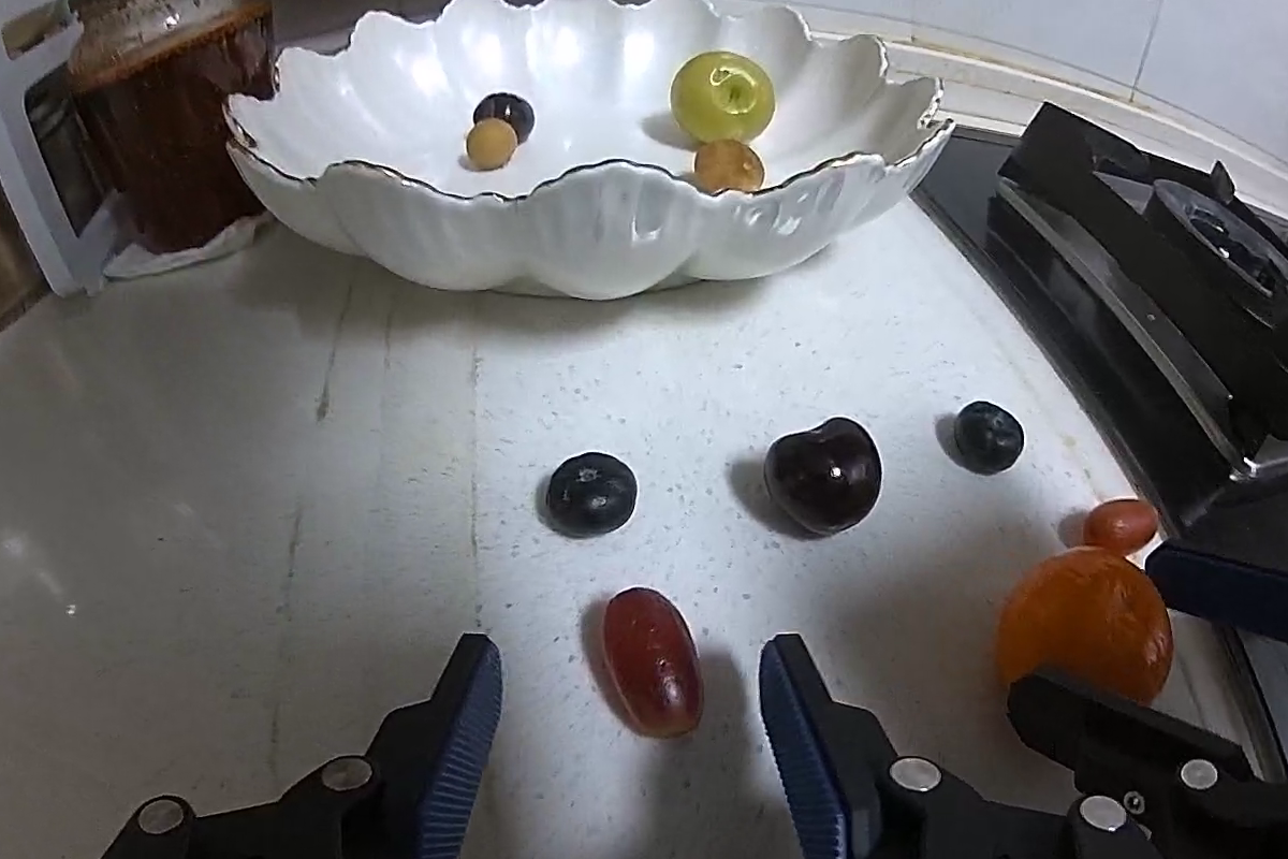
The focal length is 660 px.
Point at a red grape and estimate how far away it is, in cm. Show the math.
Position in the image: (650, 661)
Opposite edges: (634, 588), (663, 739)
Size in the image = sqrt((663 - 634)^2 + (739 - 588)^2) = 154 px
Real size ≈ 3.2 cm
Distance from the camera = focal length * real size / size in the image = 660 * 3.2 / 154 = 13.7 cm
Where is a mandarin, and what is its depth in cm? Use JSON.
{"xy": [1083, 627], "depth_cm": 11.0}
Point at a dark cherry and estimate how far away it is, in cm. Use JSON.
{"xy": [822, 474], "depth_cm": 14.9}
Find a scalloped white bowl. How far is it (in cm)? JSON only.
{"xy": [595, 224], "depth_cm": 14.8}
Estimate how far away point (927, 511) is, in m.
0.167
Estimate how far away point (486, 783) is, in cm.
12.3
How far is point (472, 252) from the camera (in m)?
0.161
